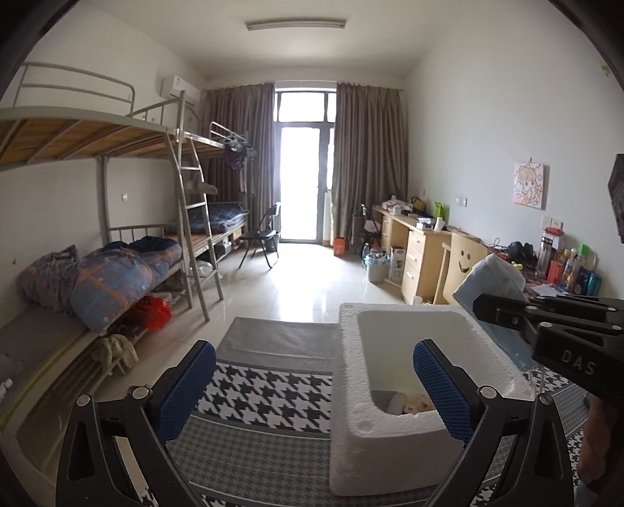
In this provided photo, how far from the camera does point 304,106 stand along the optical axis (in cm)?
324.7

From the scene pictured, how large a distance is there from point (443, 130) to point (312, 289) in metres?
2.363

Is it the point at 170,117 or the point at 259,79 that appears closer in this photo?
the point at 170,117

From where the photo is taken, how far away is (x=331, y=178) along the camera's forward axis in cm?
361.3

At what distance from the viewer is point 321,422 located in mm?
285

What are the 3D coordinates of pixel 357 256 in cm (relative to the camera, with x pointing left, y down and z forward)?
(-63.7, -21.1, 345.4)

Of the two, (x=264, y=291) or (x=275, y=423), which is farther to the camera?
(x=264, y=291)

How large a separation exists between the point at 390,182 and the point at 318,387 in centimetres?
372.8

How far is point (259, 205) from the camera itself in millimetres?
3576

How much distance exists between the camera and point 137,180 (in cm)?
206.7

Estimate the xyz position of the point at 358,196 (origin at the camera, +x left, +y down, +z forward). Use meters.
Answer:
(-0.683, -1.152, 3.548)

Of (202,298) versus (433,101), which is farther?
(433,101)

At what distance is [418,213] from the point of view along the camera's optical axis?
2.698 meters

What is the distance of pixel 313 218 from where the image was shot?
388.6 cm

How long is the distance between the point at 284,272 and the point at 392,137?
2.673 meters

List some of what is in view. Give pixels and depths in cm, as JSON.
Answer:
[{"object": "pale patterned cloth", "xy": [419, 402], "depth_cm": 25.1}, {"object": "houndstooth-covered desk", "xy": [273, 394], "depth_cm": 33.1}, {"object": "grey cloth", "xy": [380, 398], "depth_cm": 26.9}, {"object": "white foam box", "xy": [351, 390], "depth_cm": 15.8}]

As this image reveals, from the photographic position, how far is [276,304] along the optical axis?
2.115 metres

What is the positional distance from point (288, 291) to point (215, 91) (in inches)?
139.73
